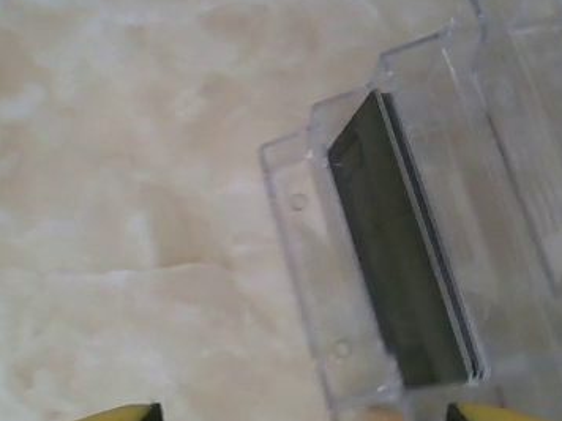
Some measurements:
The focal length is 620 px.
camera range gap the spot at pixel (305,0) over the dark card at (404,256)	9.6 cm.
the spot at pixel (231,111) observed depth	27.2 cm.
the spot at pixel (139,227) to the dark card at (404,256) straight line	13.1 cm.
